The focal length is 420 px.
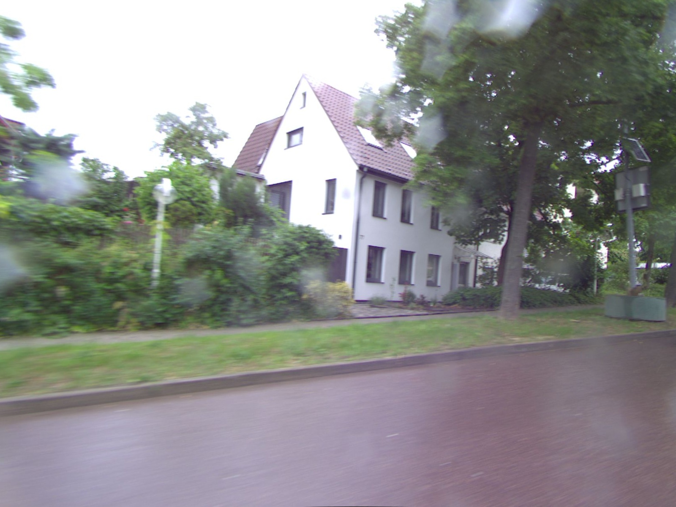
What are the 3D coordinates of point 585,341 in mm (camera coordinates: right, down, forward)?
(4372, 1493, 7125)

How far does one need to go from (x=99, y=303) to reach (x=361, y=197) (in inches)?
397

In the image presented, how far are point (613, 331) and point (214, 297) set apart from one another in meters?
8.24

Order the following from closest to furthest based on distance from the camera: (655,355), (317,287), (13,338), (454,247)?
(655,355)
(13,338)
(317,287)
(454,247)

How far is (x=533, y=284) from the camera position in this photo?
52.1 feet

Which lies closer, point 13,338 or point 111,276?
point 13,338

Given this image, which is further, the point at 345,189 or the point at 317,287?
the point at 345,189

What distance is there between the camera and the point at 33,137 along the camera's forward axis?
1149 cm

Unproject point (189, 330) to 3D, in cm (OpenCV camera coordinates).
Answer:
(-312, 155, 893)

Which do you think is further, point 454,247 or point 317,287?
point 454,247

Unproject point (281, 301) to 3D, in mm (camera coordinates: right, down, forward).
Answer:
(-1404, 1136, 10428)

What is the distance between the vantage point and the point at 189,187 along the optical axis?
45.4 feet

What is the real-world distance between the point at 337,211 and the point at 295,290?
246 inches

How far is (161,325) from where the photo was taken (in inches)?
350

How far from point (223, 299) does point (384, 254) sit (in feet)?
29.3

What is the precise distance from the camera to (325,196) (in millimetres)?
17442

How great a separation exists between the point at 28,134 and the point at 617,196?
1512 cm

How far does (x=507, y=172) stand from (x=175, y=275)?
35.0ft

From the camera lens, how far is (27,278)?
849cm

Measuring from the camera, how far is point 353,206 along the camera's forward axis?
15937 mm

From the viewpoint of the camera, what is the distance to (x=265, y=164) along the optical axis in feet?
69.3

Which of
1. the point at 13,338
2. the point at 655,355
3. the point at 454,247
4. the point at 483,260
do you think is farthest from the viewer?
the point at 454,247

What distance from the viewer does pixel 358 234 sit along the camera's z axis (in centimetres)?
1618
